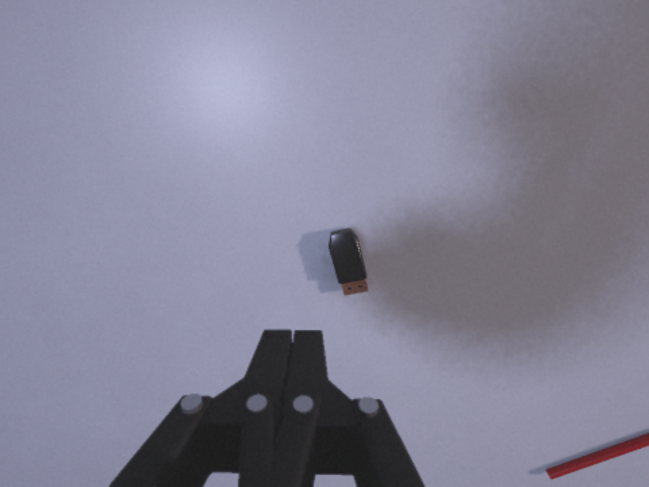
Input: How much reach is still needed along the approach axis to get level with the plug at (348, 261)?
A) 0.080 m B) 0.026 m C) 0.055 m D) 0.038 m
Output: A)
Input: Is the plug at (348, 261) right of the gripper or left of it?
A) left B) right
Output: B)
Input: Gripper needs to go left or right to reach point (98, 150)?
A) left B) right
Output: A)
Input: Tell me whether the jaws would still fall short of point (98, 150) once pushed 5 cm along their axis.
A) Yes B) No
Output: A)
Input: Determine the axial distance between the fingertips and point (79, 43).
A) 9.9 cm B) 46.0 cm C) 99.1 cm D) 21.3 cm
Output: A)
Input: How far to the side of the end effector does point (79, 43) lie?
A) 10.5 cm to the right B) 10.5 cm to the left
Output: B)
